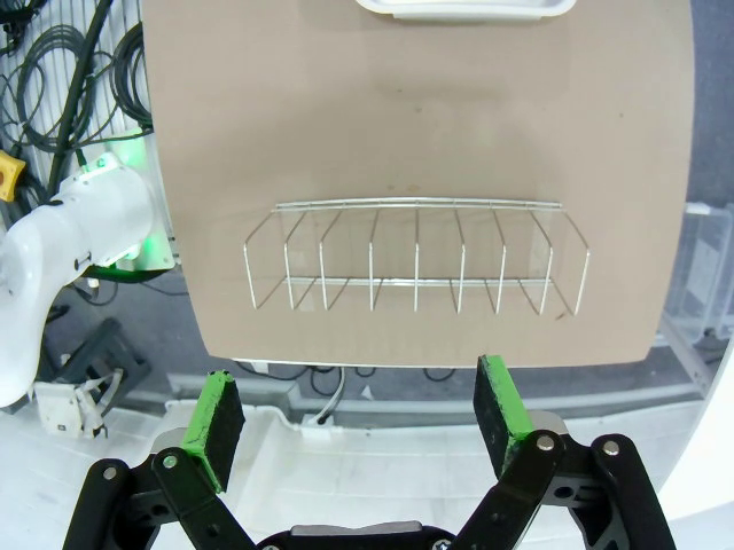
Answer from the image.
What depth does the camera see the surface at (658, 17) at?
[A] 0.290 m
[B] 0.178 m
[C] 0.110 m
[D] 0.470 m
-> A
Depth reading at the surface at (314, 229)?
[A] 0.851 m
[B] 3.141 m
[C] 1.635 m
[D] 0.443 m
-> D
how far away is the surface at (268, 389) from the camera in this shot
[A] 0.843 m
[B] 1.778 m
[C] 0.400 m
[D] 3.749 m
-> B
